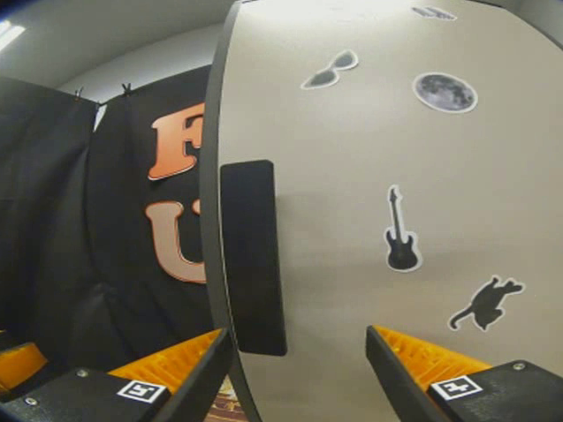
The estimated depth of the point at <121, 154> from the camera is 872 mm.
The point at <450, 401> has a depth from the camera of 54 mm.
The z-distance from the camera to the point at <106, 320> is 743 mm.
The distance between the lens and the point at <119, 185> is 853 mm.
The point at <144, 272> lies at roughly 858 mm from the camera.
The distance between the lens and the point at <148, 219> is 884 mm.
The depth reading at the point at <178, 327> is 888 mm.
